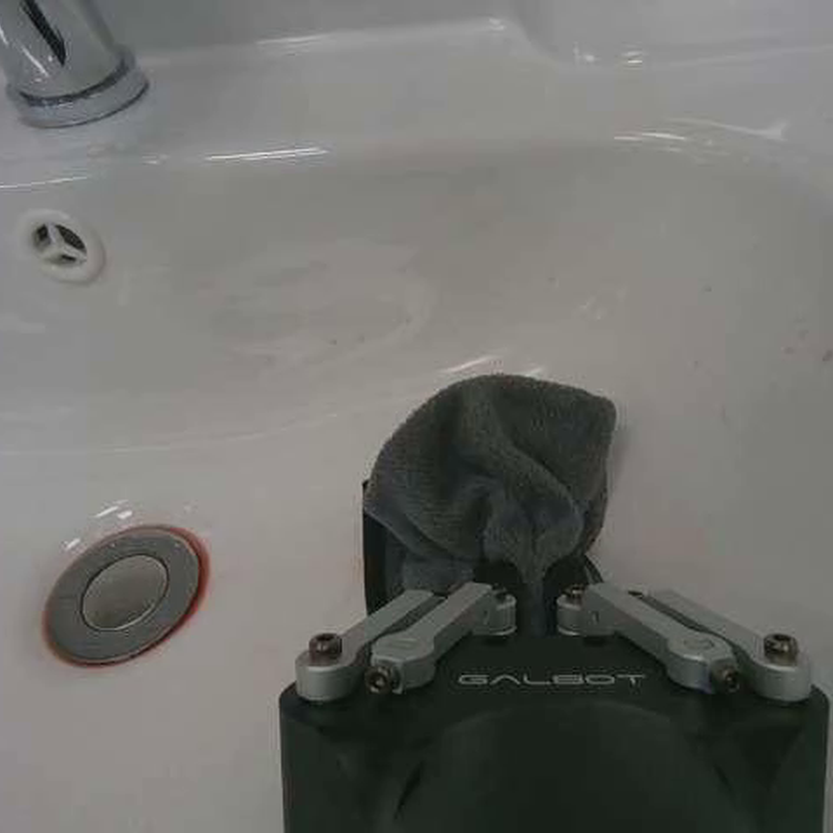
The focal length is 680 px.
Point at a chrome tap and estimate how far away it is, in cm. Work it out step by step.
Location: (58, 59)
Endpoints: (5, 72), (108, 30)
Span in the image = √((108 - 5)² + (72 - 30)²) = 111 px
Real span ≈ 4.1 cm
Distance = focal length × real span / span in the image = 680 × 4.1 / 111 = 25.1 cm
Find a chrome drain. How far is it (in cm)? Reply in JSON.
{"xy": [124, 592], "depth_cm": 27.4}
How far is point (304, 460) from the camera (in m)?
0.286
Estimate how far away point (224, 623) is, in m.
0.260
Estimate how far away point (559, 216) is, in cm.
23.5
